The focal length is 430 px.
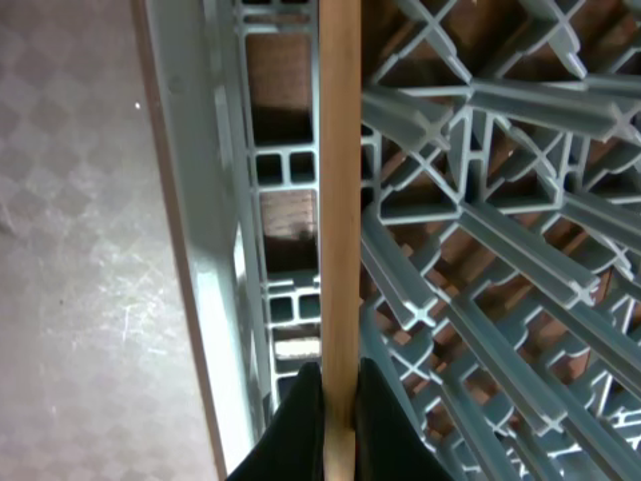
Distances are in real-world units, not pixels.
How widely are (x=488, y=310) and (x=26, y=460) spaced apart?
0.263 metres

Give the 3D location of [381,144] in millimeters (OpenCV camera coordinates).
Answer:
(26, -40, 182)

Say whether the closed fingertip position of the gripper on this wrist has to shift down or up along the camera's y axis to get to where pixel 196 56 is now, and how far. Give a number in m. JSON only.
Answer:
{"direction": "up", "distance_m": 0.070}

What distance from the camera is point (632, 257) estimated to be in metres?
0.223

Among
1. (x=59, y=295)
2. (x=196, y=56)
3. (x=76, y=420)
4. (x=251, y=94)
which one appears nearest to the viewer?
(x=196, y=56)

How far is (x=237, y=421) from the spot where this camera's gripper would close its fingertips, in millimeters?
39

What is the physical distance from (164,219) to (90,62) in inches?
2.67

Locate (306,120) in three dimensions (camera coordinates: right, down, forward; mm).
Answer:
(-6, -51, 185)

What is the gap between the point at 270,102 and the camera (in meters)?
0.180

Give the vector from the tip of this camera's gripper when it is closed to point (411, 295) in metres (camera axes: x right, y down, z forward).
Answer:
(0.025, -0.018, 0.030)

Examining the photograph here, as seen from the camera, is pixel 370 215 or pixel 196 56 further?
pixel 370 215

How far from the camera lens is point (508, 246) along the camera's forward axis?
16.3 centimetres

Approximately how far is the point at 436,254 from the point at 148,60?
0.144 m

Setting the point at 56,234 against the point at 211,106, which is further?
the point at 56,234

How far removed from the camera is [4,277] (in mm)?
194

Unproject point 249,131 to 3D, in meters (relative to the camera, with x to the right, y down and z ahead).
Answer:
(-0.029, -0.044, 0.175)

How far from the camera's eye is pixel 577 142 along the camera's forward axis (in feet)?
0.636

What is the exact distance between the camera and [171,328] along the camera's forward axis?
21.6 centimetres

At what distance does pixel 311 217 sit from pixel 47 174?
4.40 inches

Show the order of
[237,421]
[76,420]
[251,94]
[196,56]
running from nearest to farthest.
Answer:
[196,56] → [237,421] → [251,94] → [76,420]

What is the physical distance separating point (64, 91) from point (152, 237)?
0.067 m

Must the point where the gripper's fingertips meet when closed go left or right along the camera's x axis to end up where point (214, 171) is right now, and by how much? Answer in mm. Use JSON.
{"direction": "left", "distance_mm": 25}

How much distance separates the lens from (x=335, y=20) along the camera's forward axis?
70mm

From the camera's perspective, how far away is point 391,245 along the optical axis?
0.511 ft

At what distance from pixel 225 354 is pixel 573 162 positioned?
0.178 meters

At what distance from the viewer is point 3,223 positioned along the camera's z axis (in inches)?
7.27

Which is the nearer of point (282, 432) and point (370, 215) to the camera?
point (282, 432)
